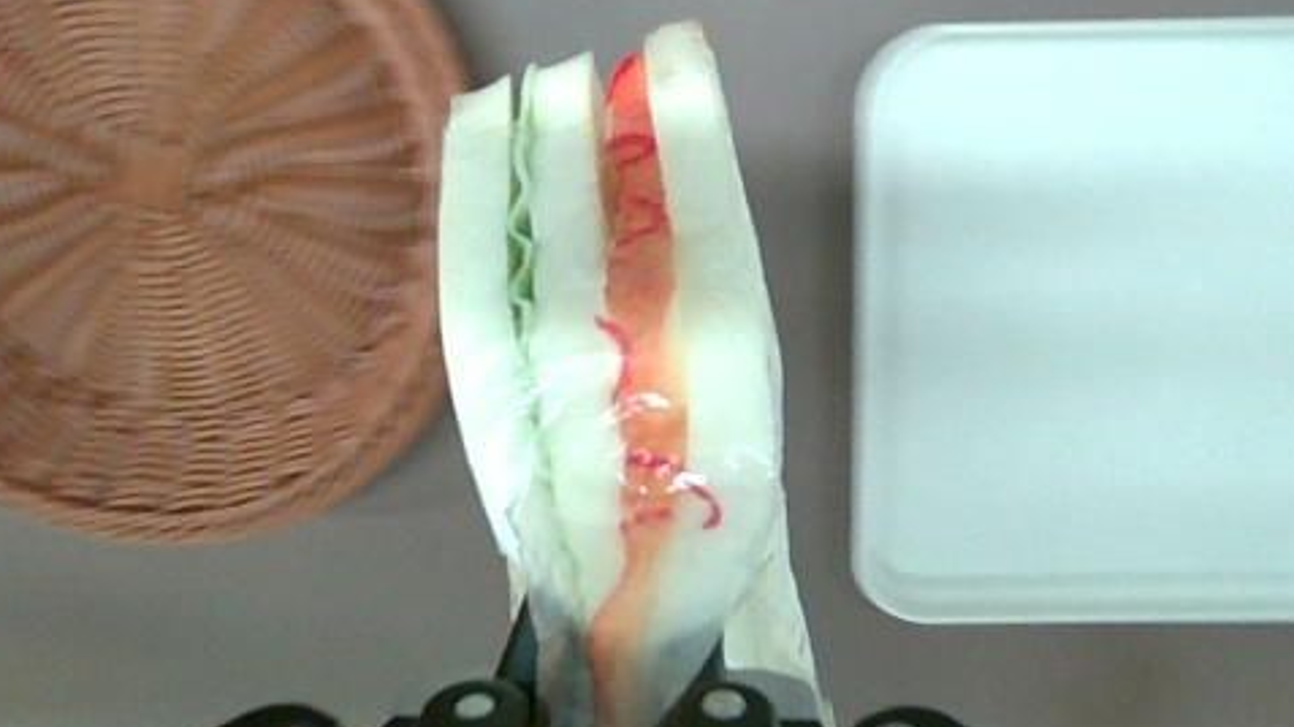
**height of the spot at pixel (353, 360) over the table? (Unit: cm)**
1.9cm

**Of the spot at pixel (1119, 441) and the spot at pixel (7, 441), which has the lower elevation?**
the spot at pixel (1119, 441)

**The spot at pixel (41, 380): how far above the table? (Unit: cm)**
1.8cm

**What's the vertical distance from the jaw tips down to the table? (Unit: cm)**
29.1cm

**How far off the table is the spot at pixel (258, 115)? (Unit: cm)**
1.6cm

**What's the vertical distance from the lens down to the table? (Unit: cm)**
43.4cm

